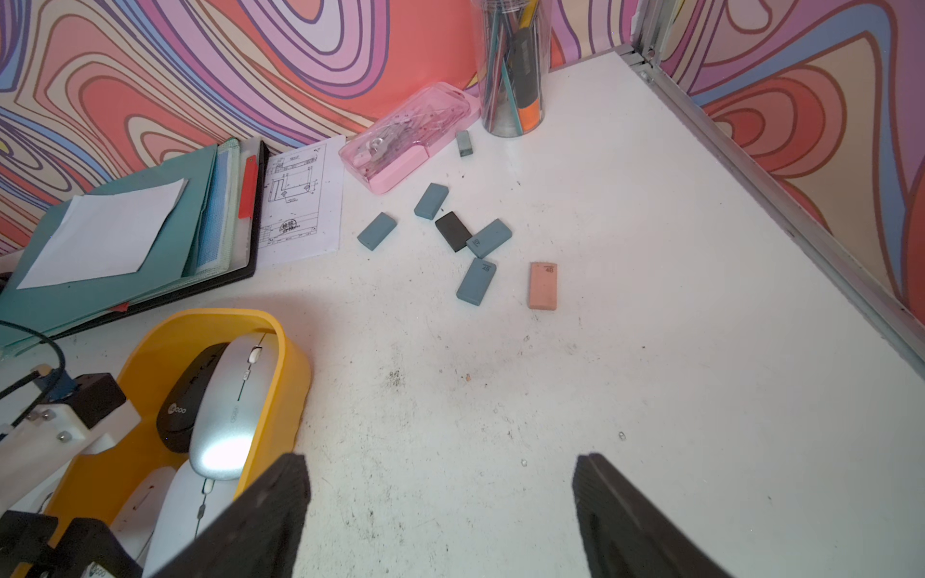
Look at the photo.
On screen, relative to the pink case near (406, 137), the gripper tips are lower.
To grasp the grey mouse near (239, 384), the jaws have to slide left.
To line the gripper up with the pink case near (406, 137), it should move 0.063 meters to the left and 0.061 meters up.
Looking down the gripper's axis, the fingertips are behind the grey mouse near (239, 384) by 0.145 meters.
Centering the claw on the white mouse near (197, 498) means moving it 0.194 meters to the left and 0.159 meters down.
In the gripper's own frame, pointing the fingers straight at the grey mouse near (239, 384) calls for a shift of 0.176 meters to the left and 0.100 meters down.
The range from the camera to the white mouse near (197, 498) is 0.249 meters.
